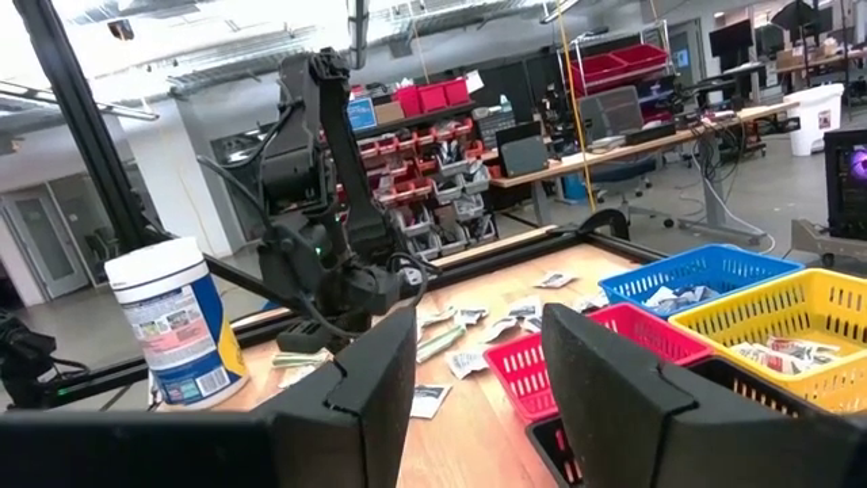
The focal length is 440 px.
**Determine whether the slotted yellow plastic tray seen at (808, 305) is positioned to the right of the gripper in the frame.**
yes

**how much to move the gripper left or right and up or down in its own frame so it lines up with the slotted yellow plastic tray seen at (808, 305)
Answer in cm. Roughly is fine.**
The in-plane displacement from the gripper axis to the slotted yellow plastic tray seen at (808, 305) amounts to 32 centimetres right and 13 centimetres down.

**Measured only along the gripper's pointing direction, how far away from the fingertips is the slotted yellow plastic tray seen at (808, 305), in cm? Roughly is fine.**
The forward distance from the fingertips along the gripper's pointing direction to the slotted yellow plastic tray seen at (808, 305) is 25 centimetres.

